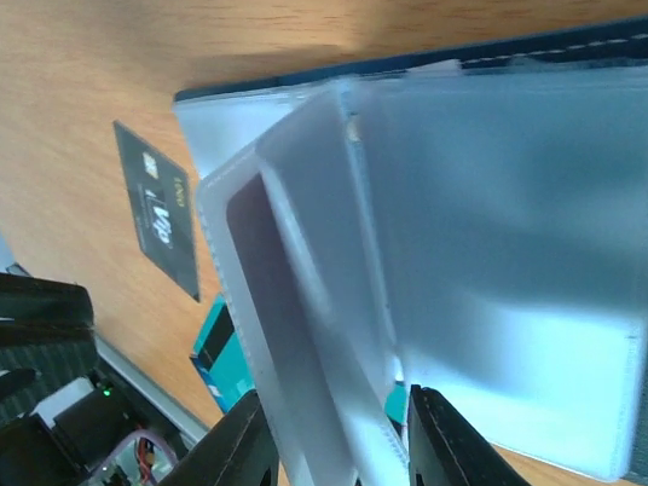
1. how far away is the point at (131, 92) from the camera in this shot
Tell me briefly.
Its depth is about 19.5 cm.
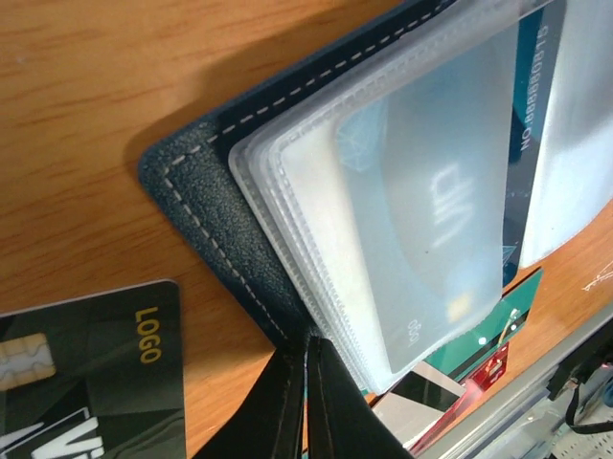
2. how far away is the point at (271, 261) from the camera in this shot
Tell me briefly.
Its depth is about 7.4 cm.
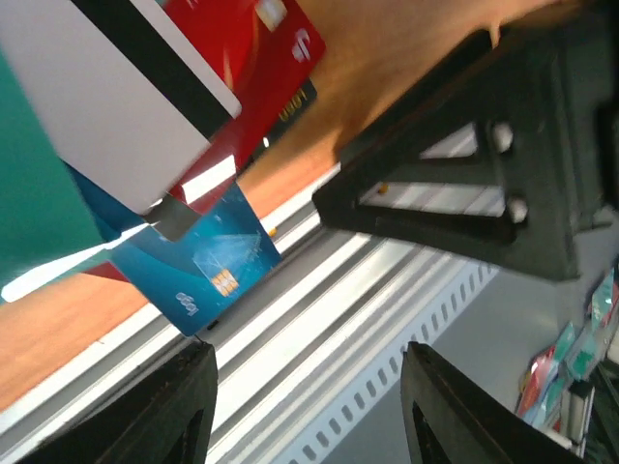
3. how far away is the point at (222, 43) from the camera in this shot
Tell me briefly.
Its depth is about 12.8 cm.
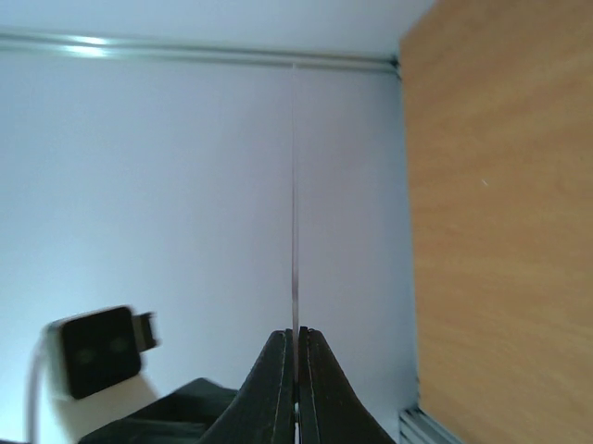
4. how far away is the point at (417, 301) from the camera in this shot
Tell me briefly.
Its depth is about 67.2 cm.
